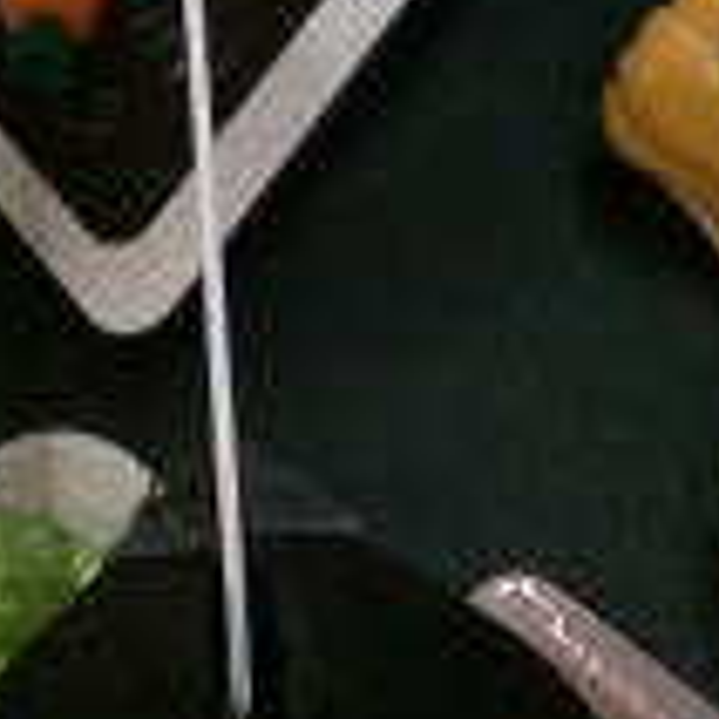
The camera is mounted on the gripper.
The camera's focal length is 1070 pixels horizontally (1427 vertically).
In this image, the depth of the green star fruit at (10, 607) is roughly 27 cm.
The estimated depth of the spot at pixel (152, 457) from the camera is 31 cm.
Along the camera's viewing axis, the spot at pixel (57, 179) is 30 cm out.
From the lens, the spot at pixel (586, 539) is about 30 cm away.
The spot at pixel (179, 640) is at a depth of 9 cm.
